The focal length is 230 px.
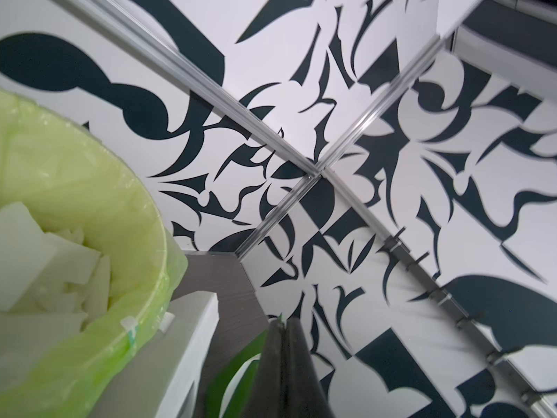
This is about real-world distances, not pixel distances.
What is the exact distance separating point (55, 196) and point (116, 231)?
76 millimetres

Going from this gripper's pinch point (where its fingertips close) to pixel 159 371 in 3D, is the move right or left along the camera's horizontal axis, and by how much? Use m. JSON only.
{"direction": "left", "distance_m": 0.103}

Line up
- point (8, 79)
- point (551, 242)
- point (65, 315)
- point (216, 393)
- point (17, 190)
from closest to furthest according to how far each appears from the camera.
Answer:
point (65, 315), point (17, 190), point (8, 79), point (216, 393), point (551, 242)

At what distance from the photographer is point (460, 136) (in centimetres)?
63.9

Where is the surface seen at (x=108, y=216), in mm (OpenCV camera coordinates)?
(-200, 8, 277)

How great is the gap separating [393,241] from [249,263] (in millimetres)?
538

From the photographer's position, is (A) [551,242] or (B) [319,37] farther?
(A) [551,242]

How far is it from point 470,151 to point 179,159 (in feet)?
2.45

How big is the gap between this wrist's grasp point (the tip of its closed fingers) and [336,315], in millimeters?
715

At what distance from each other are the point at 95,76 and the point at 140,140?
11.8 centimetres

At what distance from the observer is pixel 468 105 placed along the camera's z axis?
63.9 centimetres

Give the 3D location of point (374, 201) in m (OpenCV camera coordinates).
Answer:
(0.304, -0.024, 0.732)

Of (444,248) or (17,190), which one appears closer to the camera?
(17,190)

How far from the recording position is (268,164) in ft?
2.24

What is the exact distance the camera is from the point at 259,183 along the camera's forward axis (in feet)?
2.39

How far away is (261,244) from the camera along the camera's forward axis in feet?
3.05

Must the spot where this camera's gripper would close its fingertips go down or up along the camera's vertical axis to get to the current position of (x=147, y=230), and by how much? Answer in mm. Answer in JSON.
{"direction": "up", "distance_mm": 26}

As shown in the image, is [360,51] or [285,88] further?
[360,51]

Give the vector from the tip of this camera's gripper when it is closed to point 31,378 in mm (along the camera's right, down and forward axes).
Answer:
(-125, 32, 24)

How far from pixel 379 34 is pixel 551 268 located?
0.63 m

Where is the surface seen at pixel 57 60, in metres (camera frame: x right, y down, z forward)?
(-0.287, -0.180, 0.300)

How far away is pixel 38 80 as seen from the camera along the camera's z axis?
304mm

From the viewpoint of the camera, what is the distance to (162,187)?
53.4cm

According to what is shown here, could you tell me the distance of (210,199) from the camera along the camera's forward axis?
0.65 metres

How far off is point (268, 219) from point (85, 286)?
666 millimetres

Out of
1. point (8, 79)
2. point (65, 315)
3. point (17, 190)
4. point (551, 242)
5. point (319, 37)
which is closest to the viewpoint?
point (65, 315)

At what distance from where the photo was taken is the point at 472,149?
62.0cm
